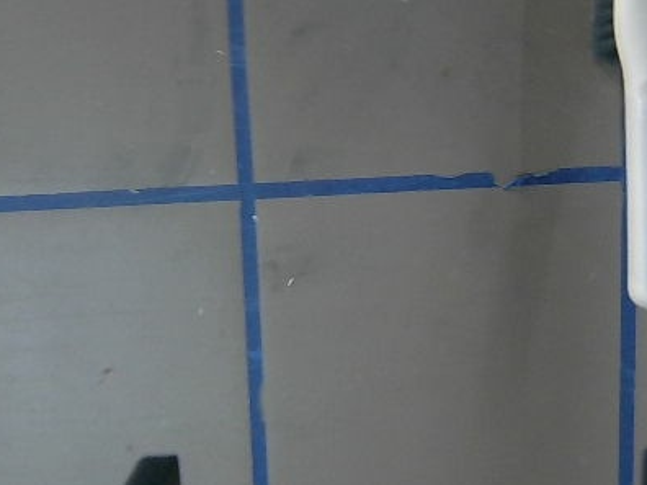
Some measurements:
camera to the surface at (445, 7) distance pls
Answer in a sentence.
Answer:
Seen from the camera, the surface at (445, 7) lies at a depth of 0.443 m.
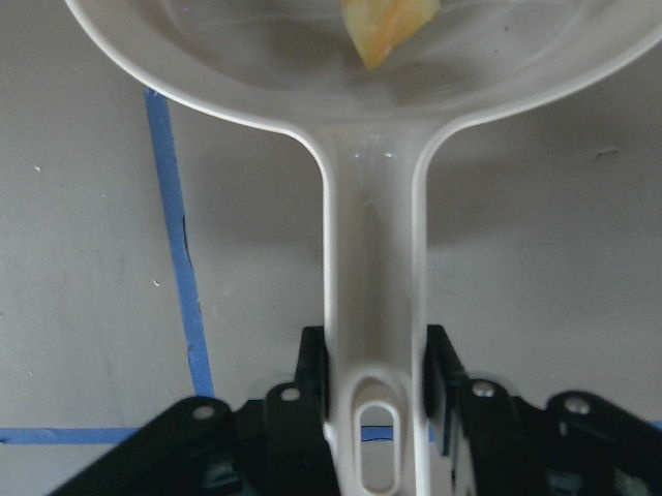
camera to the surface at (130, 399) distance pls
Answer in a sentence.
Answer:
Seen from the camera, the surface at (130, 399) lies at a depth of 0.257 m.
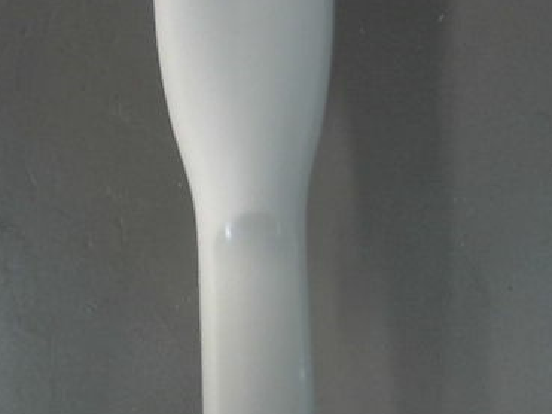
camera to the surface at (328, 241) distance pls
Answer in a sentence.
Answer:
Seen from the camera, the surface at (328, 241) lies at a depth of 0.222 m.
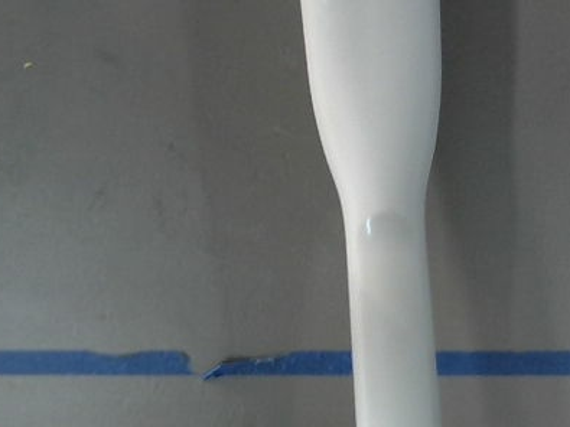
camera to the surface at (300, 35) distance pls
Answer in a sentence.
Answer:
Seen from the camera, the surface at (300, 35) lies at a depth of 0.238 m.
